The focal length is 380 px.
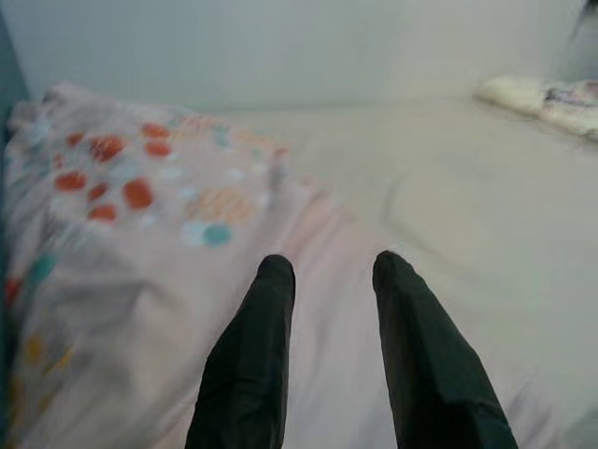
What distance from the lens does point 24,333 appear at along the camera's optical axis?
0.257m

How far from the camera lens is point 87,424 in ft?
0.668

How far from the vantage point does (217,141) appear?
1.443 feet

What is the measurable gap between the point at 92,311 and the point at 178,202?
116 millimetres

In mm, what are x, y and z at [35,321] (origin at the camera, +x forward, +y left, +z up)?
(258, 179, -64)

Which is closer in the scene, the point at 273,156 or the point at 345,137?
the point at 273,156

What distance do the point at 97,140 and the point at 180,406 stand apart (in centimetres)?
30.1

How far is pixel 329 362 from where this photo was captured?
223 millimetres

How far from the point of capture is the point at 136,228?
30.4cm

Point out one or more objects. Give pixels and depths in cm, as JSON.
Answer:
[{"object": "pillow", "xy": [140, 214], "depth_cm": 31.7}]

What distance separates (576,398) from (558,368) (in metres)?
0.034

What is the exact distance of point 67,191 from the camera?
13.61 inches

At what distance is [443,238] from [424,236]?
0.101ft

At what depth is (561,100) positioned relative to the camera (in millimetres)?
1250

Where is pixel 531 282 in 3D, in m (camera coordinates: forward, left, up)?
(0.539, -0.326, -0.080)

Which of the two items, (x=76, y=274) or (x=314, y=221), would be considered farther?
(x=314, y=221)

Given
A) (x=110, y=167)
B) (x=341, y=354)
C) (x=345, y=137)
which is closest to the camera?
(x=341, y=354)

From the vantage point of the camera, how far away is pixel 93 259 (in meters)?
0.280
